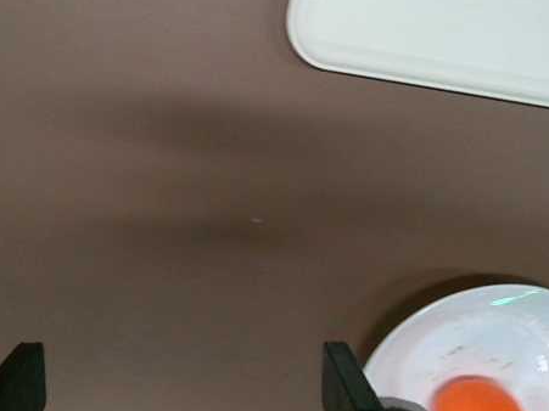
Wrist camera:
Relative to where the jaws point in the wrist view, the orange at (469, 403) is 0.16 m down.
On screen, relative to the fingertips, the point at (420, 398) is lower.
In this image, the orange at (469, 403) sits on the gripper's right.
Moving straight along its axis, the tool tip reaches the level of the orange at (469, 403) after 0.23 m.
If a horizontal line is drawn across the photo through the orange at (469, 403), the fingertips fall above it.
